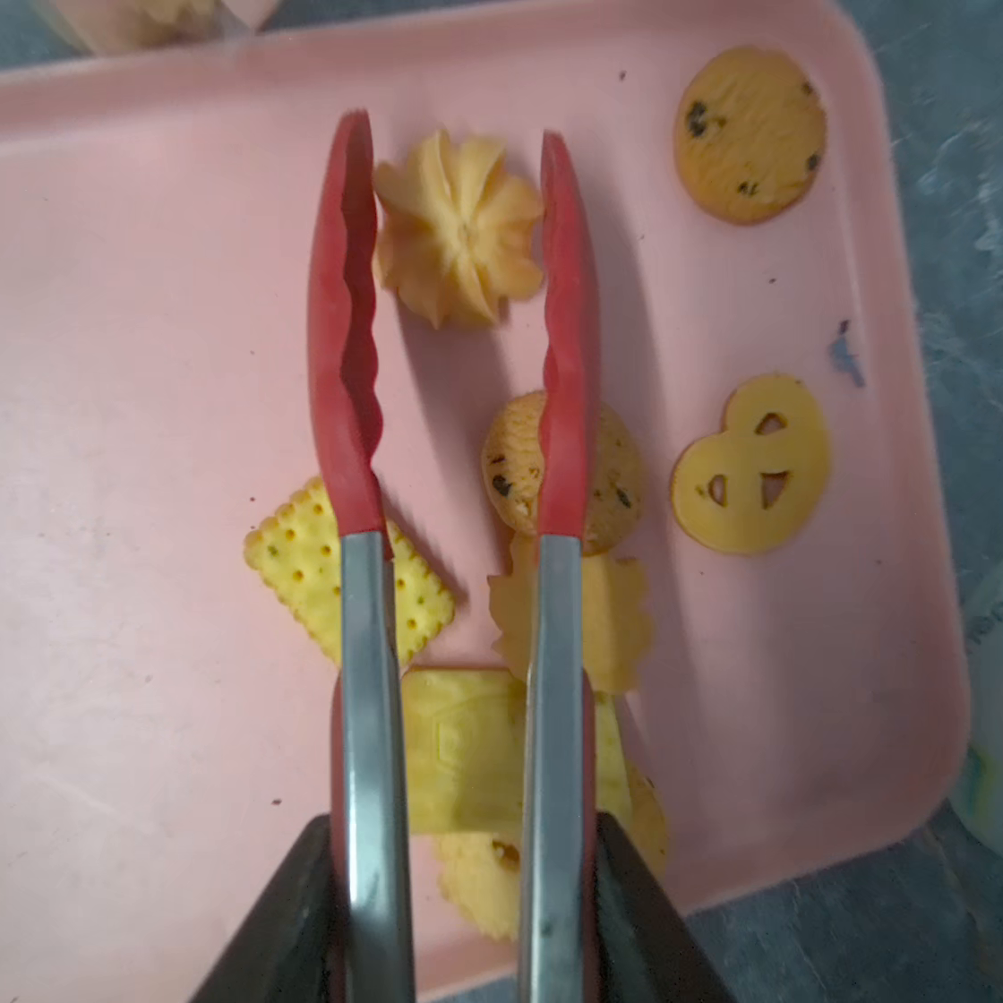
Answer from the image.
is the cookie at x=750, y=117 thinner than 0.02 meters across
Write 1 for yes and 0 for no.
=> 0
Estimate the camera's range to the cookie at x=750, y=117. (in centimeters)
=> 15.9 centimeters.
